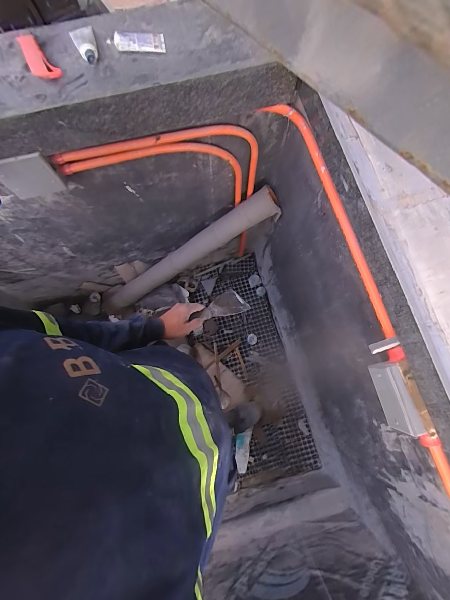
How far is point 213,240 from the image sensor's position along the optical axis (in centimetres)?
112.7

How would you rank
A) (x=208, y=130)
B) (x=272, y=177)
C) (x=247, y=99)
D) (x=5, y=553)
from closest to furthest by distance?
(x=5, y=553)
(x=247, y=99)
(x=208, y=130)
(x=272, y=177)

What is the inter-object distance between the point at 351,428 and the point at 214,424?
27.56 inches

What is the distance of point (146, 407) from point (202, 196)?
0.879m

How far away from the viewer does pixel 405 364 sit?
1.590 ft

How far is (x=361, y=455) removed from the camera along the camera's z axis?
0.860m

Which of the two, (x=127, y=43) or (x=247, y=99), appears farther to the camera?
(x=247, y=99)

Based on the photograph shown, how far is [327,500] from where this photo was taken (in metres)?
1.126

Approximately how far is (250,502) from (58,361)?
1.327 m

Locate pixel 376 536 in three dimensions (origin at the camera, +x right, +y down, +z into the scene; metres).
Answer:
(0.506, 0.790, 0.936)

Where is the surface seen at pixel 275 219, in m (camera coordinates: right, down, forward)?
(0.194, -0.308, 1.073)

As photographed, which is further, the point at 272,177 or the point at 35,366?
the point at 272,177

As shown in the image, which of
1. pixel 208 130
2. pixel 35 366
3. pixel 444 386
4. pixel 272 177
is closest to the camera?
pixel 35 366

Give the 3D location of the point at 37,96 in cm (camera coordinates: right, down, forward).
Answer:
(-33.6, -36.5, 50.4)

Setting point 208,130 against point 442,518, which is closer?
point 442,518

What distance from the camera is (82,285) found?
4.732ft

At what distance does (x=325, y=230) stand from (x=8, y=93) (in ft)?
2.346

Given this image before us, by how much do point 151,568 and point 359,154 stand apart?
649mm

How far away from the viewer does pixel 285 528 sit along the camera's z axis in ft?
3.649

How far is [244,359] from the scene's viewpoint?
1.529 meters

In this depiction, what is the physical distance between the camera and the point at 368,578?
787mm

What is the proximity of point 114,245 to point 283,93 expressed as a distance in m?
0.821

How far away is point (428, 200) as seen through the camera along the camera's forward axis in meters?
0.509
